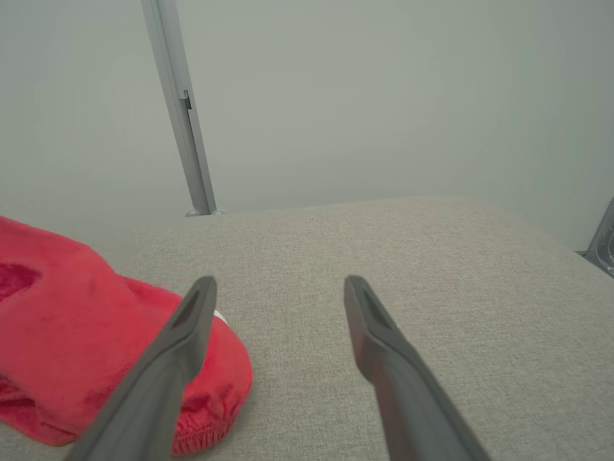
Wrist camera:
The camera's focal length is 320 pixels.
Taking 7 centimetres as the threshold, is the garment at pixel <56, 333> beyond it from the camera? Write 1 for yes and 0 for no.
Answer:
1
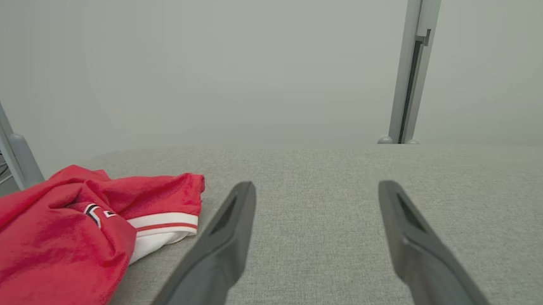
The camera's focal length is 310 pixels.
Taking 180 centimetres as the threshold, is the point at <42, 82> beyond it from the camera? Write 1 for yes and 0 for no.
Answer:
0
